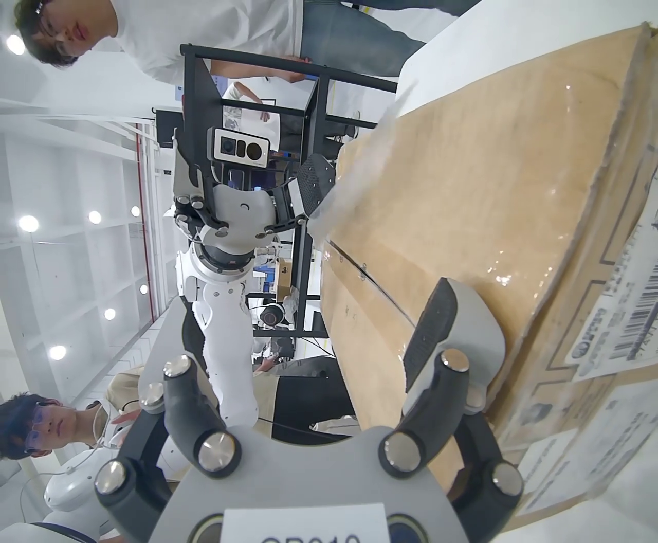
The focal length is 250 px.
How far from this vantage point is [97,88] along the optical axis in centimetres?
276.3

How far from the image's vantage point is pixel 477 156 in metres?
0.09

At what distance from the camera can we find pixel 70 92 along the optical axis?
2.72 meters

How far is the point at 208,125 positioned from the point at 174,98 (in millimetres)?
3228

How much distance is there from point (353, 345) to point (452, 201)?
16.2 cm

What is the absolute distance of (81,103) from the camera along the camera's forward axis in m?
2.83

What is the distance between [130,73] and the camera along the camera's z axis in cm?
274.3

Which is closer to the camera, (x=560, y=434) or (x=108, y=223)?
(x=560, y=434)

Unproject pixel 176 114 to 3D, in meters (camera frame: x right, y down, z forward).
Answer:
(-1.895, -1.978, 3.147)

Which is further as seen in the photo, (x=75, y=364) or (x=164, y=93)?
(x=75, y=364)

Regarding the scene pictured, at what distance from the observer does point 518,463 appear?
10.1 centimetres

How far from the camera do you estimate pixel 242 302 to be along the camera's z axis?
366 millimetres

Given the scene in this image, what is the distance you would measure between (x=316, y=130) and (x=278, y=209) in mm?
547

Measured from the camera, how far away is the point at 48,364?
3.39 meters

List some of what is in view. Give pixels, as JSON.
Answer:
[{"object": "printed label", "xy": [616, 319]}]

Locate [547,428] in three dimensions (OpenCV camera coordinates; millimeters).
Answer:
(93, 67, 94)

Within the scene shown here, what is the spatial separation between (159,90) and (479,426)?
4.15 metres

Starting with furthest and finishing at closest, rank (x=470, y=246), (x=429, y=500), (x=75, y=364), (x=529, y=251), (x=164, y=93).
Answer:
(x=75, y=364) → (x=164, y=93) → (x=470, y=246) → (x=529, y=251) → (x=429, y=500)
